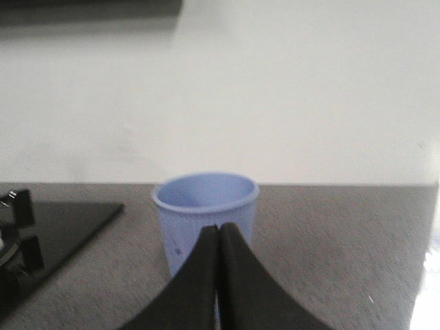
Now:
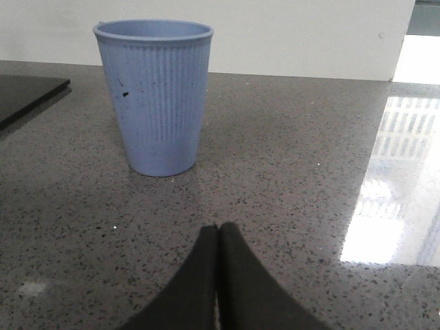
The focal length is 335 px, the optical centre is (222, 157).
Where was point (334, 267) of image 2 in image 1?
out of view
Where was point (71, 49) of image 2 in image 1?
[127, 171]
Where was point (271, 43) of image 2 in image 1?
[309, 155]
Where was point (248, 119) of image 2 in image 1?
[293, 241]
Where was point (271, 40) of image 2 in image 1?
[308, 152]
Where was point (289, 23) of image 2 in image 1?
[324, 137]
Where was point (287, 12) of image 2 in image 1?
[321, 127]
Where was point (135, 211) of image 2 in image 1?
out of view
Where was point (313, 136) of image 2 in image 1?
[363, 262]
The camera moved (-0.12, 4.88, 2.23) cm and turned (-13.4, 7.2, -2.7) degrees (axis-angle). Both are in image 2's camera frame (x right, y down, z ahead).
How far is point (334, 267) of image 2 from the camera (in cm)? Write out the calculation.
Same point in image 1: out of view, so can't triangulate
Estimated depth ≈ 19.4 cm
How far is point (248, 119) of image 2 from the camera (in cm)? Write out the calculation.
Same point in image 1: (293, 241)
Lens distortion: small
Without the rotation = (293, 241) rotated by (13.4, -7.2, 2.7) degrees = (246, 162)
Shift in y = 162 − 119 = 43 px
Pixels from centre = 162 − 157 = 5 px
Depth = (focal length × move down − pixels from centre × move ahead) ÷ shift = (335 × 4.88 − 5 × 2.23) ÷ 43 = (1634.8 − 11.15) ÷ 43 = 1623.65 ÷ 43 = 37.8 cm
